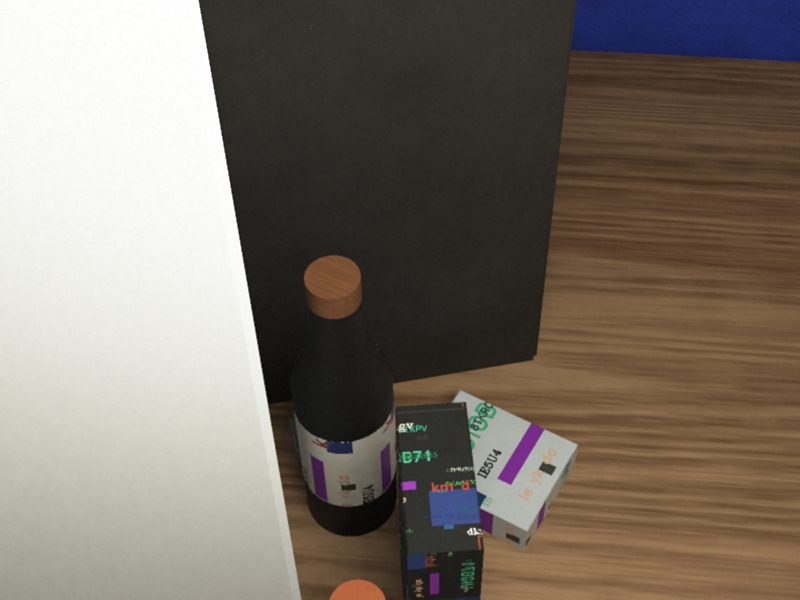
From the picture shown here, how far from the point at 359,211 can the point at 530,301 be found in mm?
161

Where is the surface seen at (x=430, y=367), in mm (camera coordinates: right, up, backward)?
(22, -48, -918)

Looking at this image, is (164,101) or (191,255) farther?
(191,255)

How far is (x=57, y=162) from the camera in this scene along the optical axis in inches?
12.86

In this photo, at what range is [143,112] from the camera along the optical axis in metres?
0.320

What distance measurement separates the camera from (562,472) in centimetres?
84.9

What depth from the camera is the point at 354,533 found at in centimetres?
84.7

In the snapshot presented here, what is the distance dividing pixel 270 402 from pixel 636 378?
0.260 meters

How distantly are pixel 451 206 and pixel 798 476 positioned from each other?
0.305m

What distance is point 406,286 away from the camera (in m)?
0.842

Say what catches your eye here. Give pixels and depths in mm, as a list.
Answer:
- box (438, 504): 656 mm

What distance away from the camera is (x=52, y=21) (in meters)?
0.294

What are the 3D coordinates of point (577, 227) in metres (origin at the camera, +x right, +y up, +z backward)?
(0.138, 0.056, -1.014)

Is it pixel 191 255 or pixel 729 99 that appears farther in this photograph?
pixel 729 99

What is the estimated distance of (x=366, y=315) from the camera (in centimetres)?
85.8

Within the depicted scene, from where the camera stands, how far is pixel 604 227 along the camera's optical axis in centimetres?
101.3

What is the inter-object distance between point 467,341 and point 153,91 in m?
0.601

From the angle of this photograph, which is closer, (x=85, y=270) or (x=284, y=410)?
(x=85, y=270)
